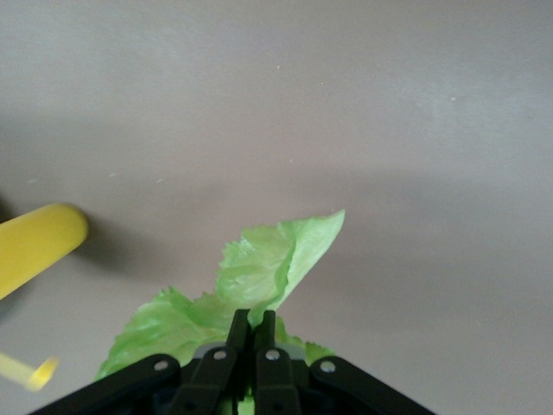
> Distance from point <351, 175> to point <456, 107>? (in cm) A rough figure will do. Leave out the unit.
11
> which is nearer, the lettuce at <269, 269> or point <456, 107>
lettuce at <269, 269>
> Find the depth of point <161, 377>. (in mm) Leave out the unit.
104
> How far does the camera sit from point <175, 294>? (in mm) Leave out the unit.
157
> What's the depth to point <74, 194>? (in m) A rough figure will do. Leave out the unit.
0.31
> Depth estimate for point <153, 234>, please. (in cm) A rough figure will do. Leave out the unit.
32
